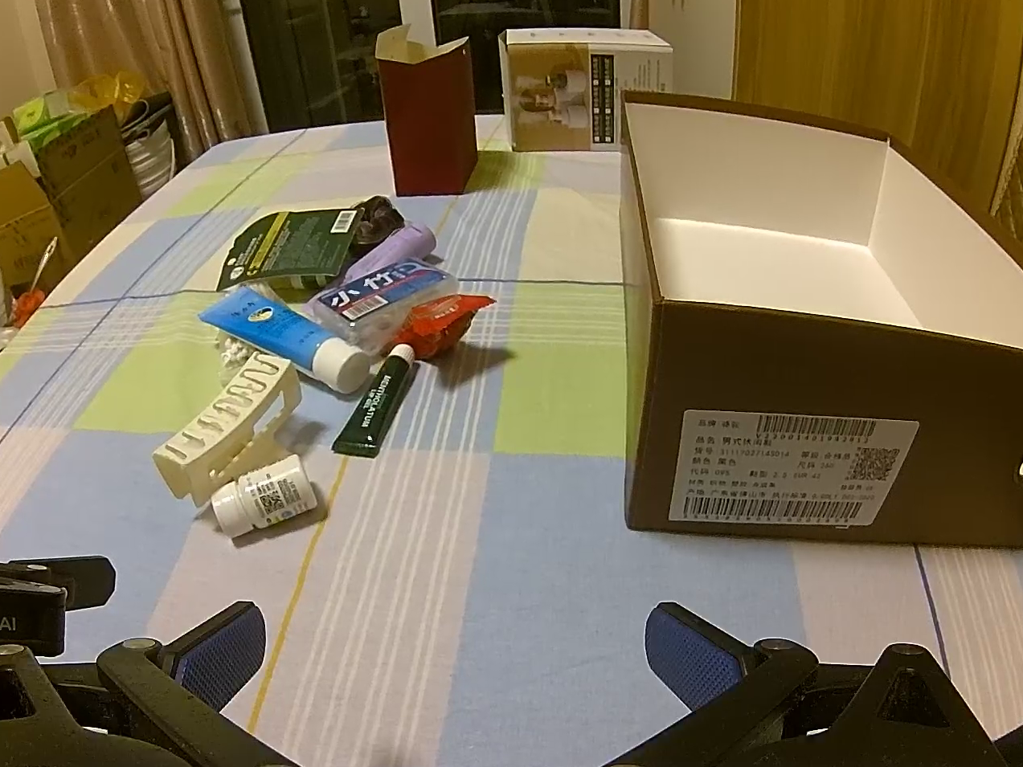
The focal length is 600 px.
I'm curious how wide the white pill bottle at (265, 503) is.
approx. 2.8 cm

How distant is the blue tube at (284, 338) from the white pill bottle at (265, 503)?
approx. 12.8 cm

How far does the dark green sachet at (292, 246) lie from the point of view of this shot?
approx. 44.5 cm

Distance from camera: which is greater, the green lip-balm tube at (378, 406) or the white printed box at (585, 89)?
the white printed box

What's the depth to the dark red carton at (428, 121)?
approx. 49.4 cm

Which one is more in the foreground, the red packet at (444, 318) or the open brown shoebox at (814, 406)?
the open brown shoebox

